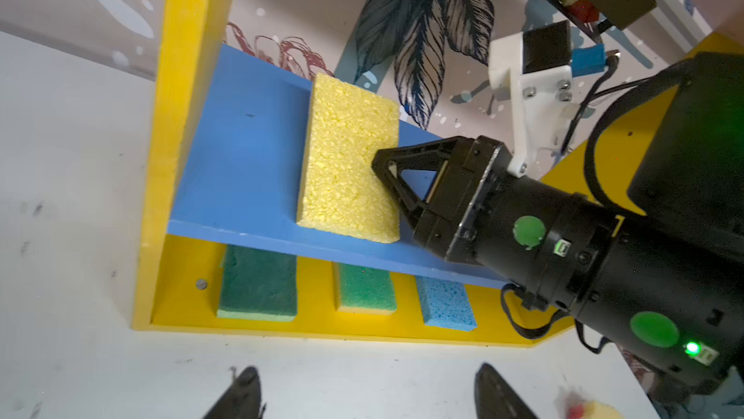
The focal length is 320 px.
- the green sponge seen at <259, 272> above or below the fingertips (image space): Above.
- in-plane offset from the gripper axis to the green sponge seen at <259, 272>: Left 4 inches and down 4 inches.
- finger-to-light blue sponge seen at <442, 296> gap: 13 inches.
